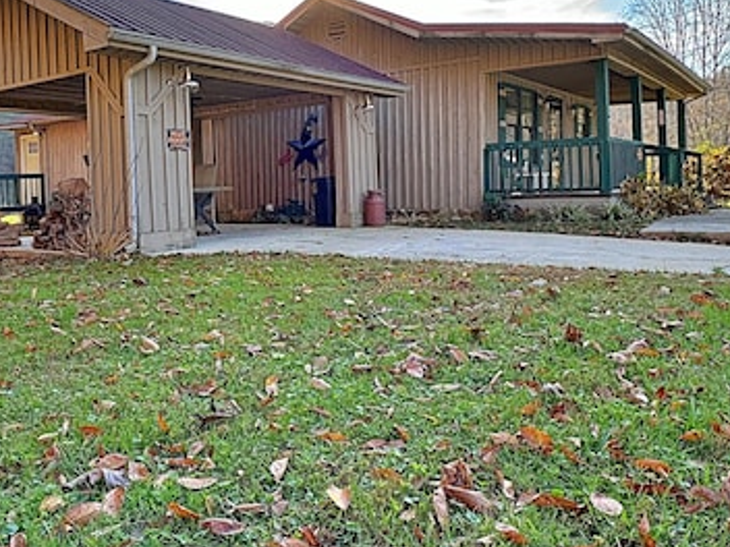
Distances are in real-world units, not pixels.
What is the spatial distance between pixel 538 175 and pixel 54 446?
11.2 meters

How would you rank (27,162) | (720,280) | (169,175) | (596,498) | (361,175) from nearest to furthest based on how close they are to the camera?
(596,498)
(720,280)
(169,175)
(361,175)
(27,162)

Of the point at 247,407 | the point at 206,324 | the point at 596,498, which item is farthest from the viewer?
the point at 206,324

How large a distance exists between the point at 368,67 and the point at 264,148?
267 centimetres

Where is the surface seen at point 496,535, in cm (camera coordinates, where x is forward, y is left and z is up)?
(199, -36, -71)

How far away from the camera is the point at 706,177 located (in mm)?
16790

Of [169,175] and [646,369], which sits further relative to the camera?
[169,175]

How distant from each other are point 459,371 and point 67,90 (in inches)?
359

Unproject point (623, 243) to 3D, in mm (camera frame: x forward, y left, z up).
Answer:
(8569, -3137, 400)

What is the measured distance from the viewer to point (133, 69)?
739cm

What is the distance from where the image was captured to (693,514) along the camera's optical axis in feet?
6.88

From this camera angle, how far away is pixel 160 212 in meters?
8.10

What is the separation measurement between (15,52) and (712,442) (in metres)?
9.10

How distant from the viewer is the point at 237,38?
9869mm

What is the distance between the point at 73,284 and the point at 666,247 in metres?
6.47

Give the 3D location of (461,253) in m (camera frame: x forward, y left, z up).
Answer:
(7.66, -1.05, 0.24)

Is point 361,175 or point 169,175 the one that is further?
point 361,175

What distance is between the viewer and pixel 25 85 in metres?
8.67

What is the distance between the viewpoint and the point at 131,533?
6.65 ft

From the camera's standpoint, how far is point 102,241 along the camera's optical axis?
7.97m

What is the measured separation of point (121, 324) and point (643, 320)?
10.8ft

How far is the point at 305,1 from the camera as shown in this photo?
1332 centimetres

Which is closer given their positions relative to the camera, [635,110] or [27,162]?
[635,110]
